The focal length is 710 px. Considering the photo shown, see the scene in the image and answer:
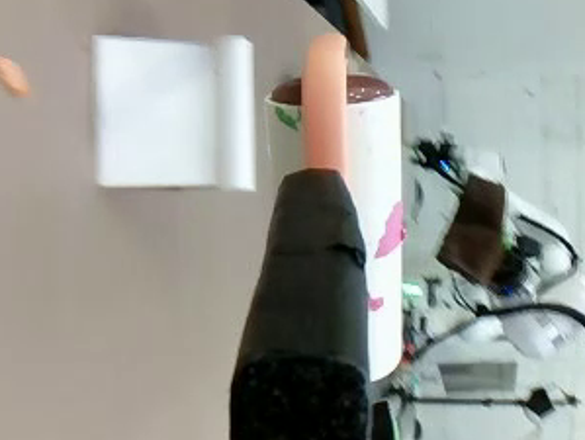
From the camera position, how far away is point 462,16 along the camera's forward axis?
12.531ft

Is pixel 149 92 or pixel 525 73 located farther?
pixel 525 73

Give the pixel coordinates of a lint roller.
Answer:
[376,223]

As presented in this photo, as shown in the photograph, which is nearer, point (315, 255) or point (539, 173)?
point (315, 255)

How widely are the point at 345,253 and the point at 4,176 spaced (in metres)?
0.308

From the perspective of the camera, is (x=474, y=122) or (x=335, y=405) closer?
(x=335, y=405)

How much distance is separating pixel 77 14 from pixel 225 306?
13.67 inches

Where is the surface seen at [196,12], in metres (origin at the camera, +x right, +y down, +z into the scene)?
(-0.087, -0.190, 0.629)

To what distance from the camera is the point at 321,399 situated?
0.091 metres

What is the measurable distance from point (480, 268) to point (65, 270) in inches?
29.17

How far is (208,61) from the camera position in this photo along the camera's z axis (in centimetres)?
49.8

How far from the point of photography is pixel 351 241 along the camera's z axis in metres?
0.125

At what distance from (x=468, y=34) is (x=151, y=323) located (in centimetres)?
362.7

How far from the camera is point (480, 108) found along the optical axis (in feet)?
12.526

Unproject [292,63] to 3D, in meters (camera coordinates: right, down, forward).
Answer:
(0.001, -0.207, 0.926)

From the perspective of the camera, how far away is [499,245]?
1.029m

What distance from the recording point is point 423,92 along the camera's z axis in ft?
12.815

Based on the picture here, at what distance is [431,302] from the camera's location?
9.543 feet
